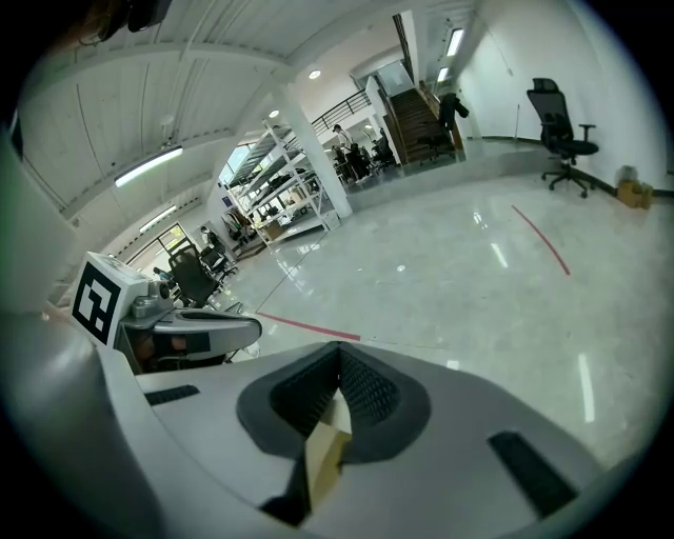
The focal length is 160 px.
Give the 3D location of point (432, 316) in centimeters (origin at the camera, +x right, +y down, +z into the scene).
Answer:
(45.0, 23.9, 68.3)

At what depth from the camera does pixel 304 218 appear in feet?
11.439

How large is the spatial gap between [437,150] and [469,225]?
7.258ft

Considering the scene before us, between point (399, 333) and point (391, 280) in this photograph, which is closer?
point (399, 333)

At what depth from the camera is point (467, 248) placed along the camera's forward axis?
88.2cm

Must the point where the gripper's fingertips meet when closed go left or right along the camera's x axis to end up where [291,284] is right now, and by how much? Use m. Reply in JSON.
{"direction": "left", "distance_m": 0.499}

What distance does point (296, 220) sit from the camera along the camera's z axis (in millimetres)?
3723

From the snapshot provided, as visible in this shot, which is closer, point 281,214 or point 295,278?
point 295,278

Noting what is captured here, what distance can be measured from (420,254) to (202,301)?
208.4 centimetres

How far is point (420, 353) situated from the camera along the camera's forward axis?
58.0cm

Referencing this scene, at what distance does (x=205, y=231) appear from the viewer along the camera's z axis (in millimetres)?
4479

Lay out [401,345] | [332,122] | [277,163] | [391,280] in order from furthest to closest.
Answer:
[332,122], [277,163], [391,280], [401,345]

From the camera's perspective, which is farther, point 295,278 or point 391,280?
point 295,278

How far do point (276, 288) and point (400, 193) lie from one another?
88.44 inches

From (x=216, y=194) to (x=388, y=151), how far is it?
21.634ft

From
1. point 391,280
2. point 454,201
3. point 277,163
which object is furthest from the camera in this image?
point 277,163

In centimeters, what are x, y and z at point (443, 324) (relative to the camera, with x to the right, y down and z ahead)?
(47.6, 26.3, 62.0)

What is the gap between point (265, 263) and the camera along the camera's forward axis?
2869 millimetres

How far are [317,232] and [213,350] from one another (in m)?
2.881

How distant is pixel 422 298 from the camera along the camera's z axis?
79.1 cm

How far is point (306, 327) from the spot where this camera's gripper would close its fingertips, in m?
1.018

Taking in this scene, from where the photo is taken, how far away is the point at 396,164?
3.787m

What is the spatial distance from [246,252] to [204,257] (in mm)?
1390

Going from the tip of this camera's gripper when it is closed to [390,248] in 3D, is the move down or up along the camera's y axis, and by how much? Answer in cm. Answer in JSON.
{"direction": "up", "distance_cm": 20.6}

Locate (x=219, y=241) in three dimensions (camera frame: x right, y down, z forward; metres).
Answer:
(-4.006, -0.849, 4.605)

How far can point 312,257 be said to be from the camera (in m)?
2.010

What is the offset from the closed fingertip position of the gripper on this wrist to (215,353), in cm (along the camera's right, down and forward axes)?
(-10.6, 2.7, 0.8)
